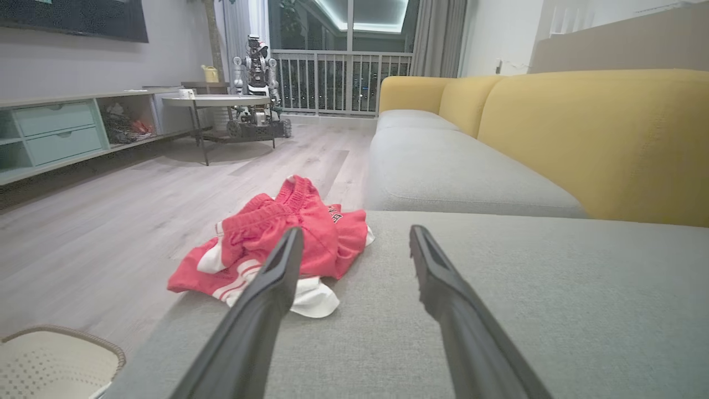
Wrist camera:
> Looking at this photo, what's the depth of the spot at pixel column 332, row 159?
Around 2.31 m.
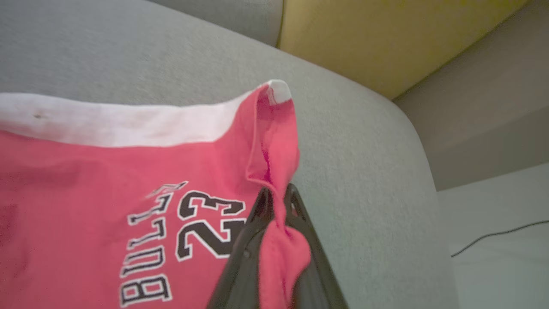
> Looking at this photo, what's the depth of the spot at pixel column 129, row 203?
Around 0.16 m.
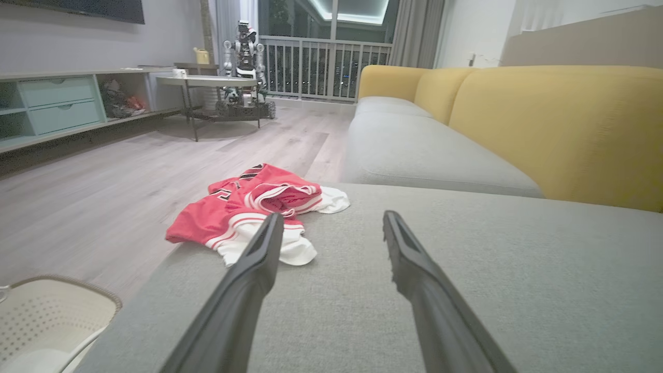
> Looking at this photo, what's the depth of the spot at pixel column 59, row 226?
Around 0.94 m.
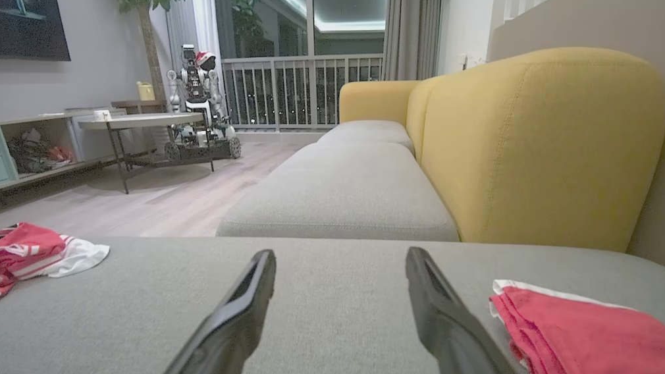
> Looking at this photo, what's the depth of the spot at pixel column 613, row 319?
Around 0.26 m.
